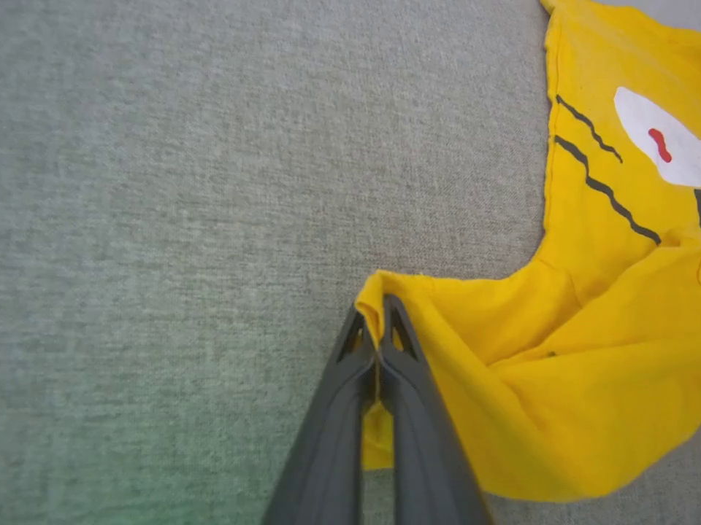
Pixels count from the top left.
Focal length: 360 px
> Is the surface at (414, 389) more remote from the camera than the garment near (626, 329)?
no
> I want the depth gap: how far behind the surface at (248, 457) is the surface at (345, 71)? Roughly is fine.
5 centimeters
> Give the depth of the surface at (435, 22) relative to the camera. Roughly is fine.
18 centimeters
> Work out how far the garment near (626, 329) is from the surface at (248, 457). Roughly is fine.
14 centimeters
